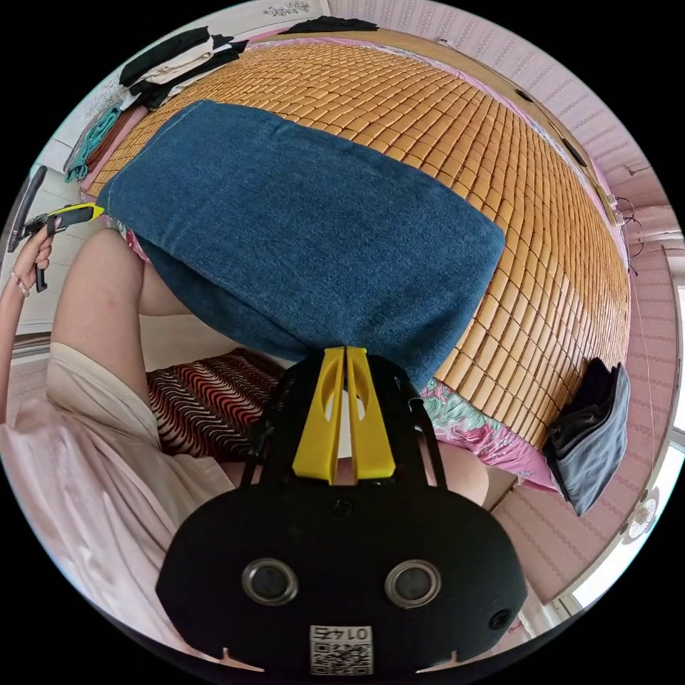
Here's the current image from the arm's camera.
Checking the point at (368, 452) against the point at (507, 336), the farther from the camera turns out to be the point at (507, 336).
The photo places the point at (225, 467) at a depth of 21.9 cm.
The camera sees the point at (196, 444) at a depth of 25.9 cm.
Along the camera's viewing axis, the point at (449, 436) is 27.6 cm out.
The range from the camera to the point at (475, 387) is 23.7 cm.
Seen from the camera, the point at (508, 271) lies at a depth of 22.2 cm.
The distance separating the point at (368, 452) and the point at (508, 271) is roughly 31.8 cm.
